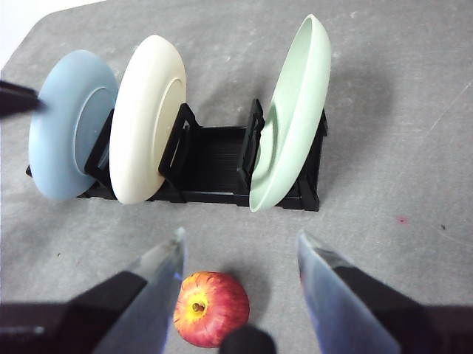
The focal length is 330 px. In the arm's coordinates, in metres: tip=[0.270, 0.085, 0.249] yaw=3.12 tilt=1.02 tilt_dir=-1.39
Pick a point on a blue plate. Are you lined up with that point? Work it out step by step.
Blue plate: at (79, 90)
Going straight down, the gripper lands at: (314, 340)
Offset right in the image ≈ -0.215 m
Offset up in the image ≈ 0.238 m
Image right, in the arm's axes = (cos(yaw), sin(yaw)) = (cos(3.12), sin(3.12)) = (-1.000, 0.022)
Image up, in the arm's axes = (-sin(yaw), cos(yaw)) = (-0.022, -1.000)
Move = offset right × image right + offset up × image up = -0.215 × (-1.000, 0.022) + 0.238 × (-0.022, -1.000) = (0.210, -0.243) m
Target = tip + move = (0.270, 0.085) + (0.210, -0.243) = (0.480, -0.158) m
Distance to move = √(0.210² + (-0.243)²) = 0.321 m
Lined up (within 0.02 m)? 0.321 ≥ 0.02, so no
